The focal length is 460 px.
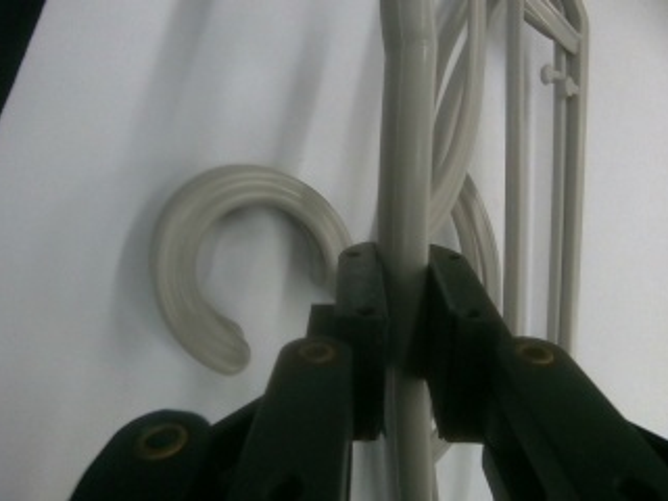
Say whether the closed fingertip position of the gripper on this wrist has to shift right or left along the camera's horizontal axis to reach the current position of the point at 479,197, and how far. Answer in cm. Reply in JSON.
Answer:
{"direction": "right", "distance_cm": 5.6}

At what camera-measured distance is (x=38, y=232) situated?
126mm

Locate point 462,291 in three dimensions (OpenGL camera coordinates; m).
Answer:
(0.025, -0.008, -0.086)

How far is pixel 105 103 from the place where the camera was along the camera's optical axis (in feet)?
0.448

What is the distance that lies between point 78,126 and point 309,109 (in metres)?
0.078

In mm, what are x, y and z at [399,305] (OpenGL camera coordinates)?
(15, -12, -99)

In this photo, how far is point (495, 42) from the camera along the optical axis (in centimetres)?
23.7

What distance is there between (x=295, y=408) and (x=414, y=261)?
0.167ft

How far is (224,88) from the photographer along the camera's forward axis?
0.512 feet

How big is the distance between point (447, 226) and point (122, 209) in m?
0.138

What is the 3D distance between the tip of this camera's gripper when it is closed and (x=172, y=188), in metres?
0.078

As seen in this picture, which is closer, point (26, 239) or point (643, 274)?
point (26, 239)

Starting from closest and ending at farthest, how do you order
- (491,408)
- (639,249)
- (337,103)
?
(491,408) → (337,103) → (639,249)

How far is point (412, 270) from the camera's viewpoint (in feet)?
0.331

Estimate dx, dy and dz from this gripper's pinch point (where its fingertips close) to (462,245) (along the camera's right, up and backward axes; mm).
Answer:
(46, 9, -100)

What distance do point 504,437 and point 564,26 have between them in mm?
240

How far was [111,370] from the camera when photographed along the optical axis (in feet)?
0.441

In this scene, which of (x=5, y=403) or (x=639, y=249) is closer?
(x=5, y=403)

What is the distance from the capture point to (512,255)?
22.8 centimetres

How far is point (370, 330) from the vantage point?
0.077 m

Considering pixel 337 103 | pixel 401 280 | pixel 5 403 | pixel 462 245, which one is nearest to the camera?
pixel 401 280

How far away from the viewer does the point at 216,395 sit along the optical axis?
15.0 centimetres

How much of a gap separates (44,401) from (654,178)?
407 millimetres

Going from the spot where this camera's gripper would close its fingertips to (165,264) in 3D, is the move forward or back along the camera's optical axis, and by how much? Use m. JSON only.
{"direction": "forward", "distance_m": 0.027}

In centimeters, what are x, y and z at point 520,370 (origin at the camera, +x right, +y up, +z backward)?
(2.8, -1.8, -6.7)

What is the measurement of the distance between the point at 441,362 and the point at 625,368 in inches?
11.54
